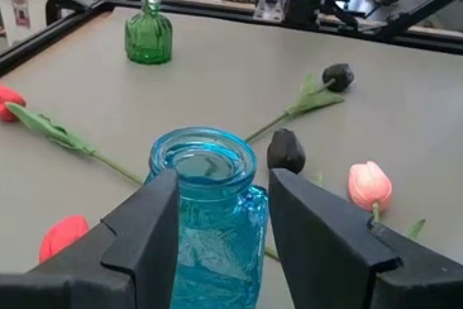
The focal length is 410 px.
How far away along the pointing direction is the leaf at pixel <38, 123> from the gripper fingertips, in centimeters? Approx. 28 cm.
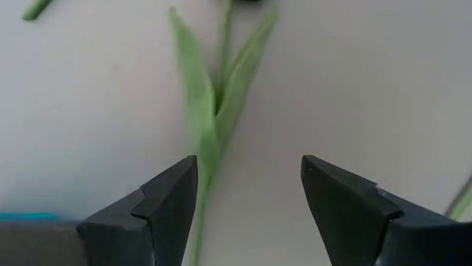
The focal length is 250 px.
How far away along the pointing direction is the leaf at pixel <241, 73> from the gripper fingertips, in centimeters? Approx. 4 cm.
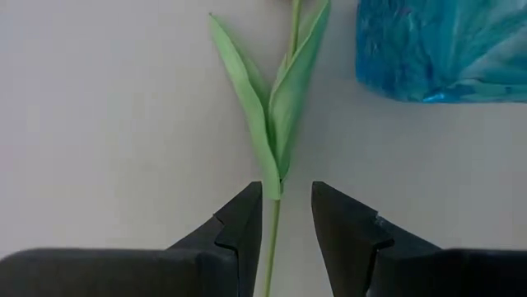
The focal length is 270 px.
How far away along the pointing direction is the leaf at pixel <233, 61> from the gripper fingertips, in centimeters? Approx. 4 cm.
